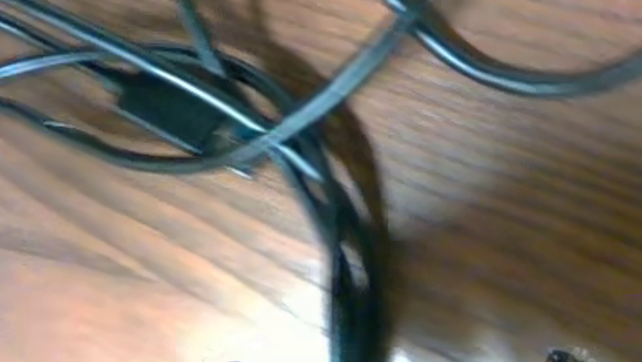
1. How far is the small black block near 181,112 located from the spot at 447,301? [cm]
8.1cm
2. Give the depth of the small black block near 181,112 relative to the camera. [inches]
5.6in
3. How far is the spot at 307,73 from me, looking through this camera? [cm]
13.1cm
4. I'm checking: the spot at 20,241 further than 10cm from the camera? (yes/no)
yes
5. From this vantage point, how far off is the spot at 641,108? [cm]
10.0cm
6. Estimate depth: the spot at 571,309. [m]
0.105m
